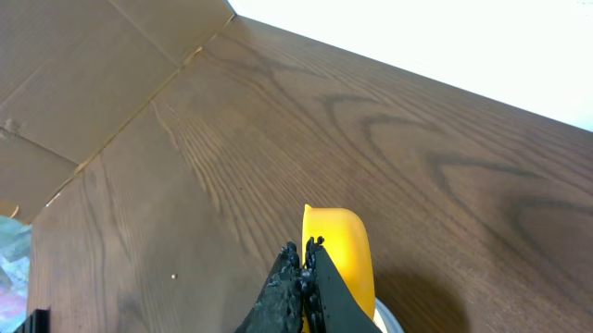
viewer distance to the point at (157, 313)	441 millimetres.
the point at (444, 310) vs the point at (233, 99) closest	The point at (444, 310).
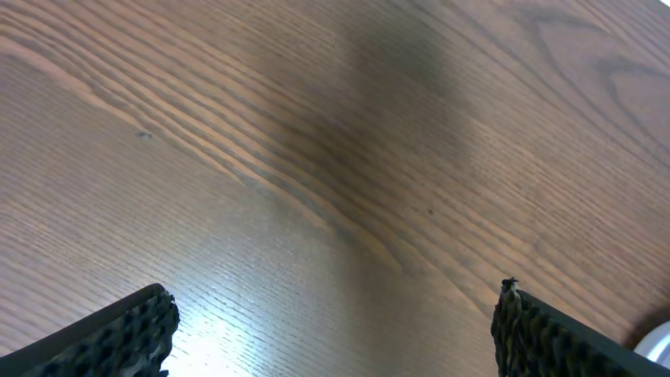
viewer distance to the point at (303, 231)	256 millimetres.
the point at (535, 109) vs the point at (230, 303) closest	The point at (230, 303).
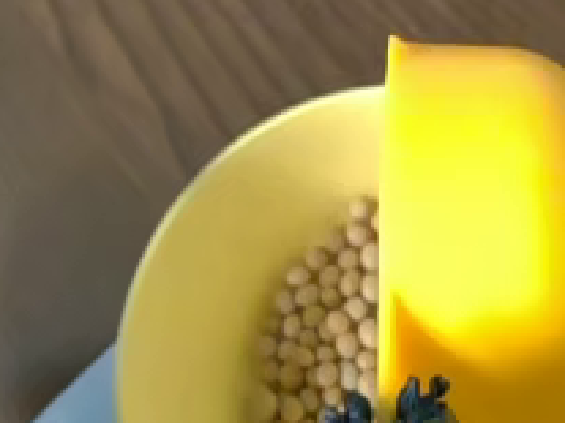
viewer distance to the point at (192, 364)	227 millimetres.
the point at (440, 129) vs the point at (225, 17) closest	The point at (440, 129).
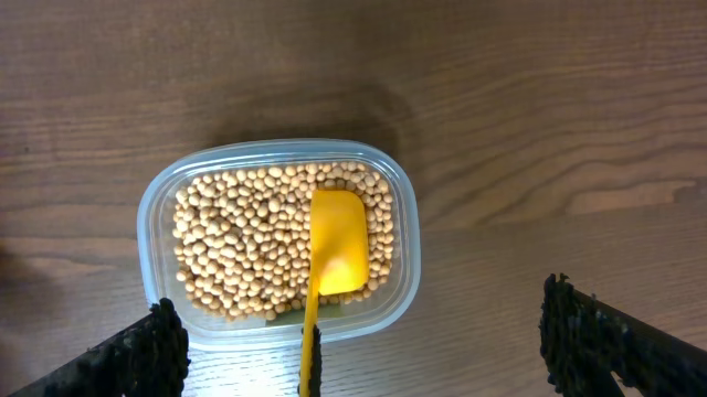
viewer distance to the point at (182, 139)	266 millimetres.
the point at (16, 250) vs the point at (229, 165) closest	The point at (229, 165).
